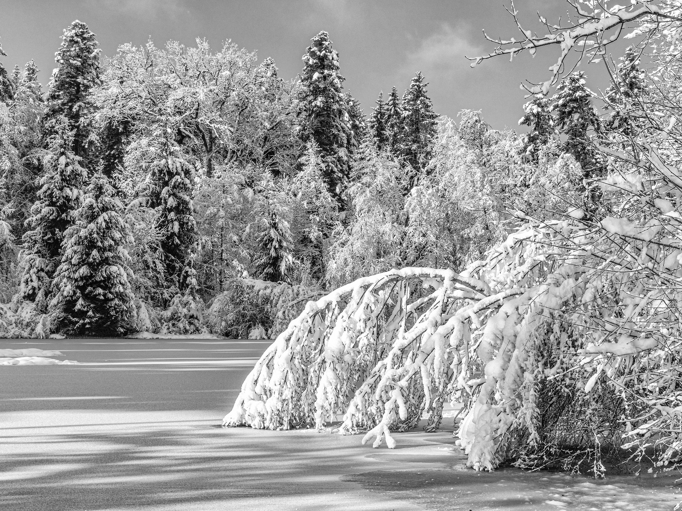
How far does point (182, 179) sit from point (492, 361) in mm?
25598

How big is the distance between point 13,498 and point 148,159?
1099 inches

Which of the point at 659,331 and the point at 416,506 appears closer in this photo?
the point at 659,331

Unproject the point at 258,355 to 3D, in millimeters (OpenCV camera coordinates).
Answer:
(-2099, 2546, 17586)

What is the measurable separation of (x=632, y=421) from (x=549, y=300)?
1.04 metres

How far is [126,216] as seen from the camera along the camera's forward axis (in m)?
27.8

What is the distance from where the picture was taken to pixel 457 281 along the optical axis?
595cm

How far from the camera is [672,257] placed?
3.56 m

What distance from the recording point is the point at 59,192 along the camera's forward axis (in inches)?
1069

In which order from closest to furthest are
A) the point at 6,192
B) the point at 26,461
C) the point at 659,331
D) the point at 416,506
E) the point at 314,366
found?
the point at 659,331
the point at 416,506
the point at 26,461
the point at 314,366
the point at 6,192

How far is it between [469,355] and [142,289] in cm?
2453

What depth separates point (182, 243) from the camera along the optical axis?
2984cm

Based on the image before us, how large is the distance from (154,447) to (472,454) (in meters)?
2.69

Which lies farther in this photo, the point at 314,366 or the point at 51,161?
the point at 51,161

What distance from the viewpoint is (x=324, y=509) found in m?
4.06

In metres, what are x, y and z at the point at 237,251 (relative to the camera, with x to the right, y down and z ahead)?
(-4.63, -0.20, 30.87)

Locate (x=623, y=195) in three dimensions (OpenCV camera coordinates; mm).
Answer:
(1729, -367, 4197)

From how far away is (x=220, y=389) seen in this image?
10.2 metres

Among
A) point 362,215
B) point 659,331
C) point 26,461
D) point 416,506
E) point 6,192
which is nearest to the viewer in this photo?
point 659,331

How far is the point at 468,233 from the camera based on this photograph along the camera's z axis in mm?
23880

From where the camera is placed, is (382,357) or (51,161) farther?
(51,161)

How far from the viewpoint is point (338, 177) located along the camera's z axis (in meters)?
36.8

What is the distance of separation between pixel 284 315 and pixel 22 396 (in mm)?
16372
